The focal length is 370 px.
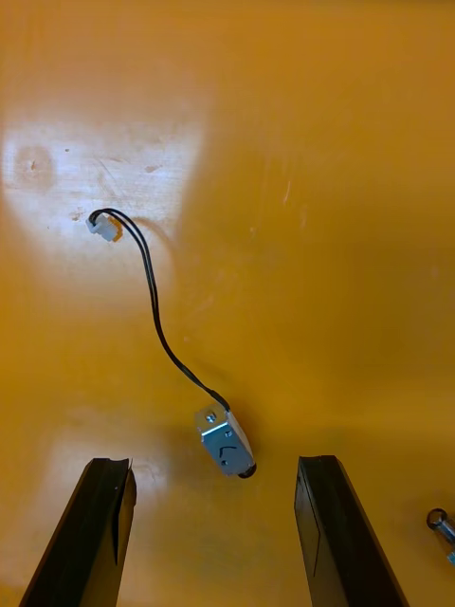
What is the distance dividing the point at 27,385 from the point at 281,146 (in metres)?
0.117

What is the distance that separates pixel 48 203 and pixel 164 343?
5.9 centimetres

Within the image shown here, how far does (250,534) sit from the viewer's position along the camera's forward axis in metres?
0.131

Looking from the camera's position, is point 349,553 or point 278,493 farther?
point 278,493

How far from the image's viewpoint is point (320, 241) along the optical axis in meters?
0.114

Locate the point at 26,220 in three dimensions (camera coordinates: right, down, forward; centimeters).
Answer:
(-6.3, -2.4, 12.1)

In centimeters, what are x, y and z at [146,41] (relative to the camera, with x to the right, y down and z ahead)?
(-2.1, -7.5, 10.9)

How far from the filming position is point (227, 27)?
10.7 centimetres

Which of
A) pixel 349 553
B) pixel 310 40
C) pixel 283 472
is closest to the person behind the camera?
pixel 349 553

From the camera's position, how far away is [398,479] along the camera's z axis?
123mm

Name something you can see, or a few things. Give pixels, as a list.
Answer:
- thin black cable (153,304)

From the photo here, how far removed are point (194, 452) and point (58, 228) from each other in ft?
0.290

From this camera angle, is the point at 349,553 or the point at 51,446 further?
the point at 51,446

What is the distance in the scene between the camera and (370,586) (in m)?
0.064

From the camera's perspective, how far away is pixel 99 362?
0.415 ft

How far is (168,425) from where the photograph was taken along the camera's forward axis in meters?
0.128

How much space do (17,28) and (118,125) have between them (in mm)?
42

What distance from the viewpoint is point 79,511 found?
8.1 cm
